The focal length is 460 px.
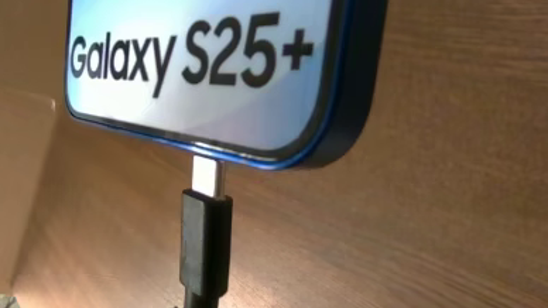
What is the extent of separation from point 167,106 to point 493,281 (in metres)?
0.297

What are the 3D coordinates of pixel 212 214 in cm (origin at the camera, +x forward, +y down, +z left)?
(8.4, 1.1, 1.2)

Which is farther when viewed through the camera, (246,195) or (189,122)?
(246,195)

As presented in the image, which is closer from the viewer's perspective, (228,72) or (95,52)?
(228,72)

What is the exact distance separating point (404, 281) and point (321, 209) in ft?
0.298

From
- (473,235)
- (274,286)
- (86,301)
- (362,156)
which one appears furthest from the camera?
(86,301)

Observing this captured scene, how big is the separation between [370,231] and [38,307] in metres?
0.642

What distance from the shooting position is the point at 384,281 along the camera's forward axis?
35.2 cm

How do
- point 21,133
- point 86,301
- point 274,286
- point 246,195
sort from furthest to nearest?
1. point 21,133
2. point 86,301
3. point 246,195
4. point 274,286

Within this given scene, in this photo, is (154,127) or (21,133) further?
(21,133)

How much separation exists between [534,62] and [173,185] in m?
0.380

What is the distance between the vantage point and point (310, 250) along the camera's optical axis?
400 mm

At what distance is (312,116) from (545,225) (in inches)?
11.61

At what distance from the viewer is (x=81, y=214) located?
2.285 feet

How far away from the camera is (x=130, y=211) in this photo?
601mm

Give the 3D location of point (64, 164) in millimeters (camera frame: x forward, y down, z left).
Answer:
(774, 19, 374)

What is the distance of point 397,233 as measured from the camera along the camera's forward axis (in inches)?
13.97

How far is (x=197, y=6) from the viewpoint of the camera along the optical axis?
0.064 meters

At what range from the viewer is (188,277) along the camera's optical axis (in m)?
0.087

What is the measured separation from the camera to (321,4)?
0.050 m

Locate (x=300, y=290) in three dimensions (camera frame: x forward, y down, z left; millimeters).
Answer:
(399, 117, -21)

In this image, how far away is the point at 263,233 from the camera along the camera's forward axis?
0.439m

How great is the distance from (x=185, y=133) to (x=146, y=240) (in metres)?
0.532
